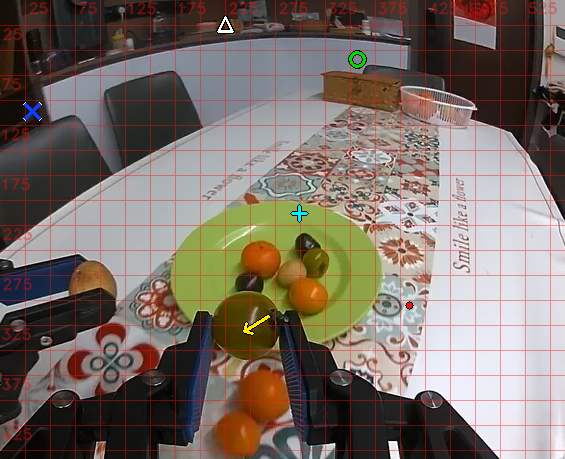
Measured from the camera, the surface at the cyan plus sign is 39.4 cm away.
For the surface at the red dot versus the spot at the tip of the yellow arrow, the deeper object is the surface at the red dot.
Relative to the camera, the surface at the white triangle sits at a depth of 175.2 cm.
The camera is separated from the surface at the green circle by 167.7 cm.
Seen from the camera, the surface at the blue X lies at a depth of 78.0 cm.
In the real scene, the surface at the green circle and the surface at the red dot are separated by 182.6 cm, point to point.
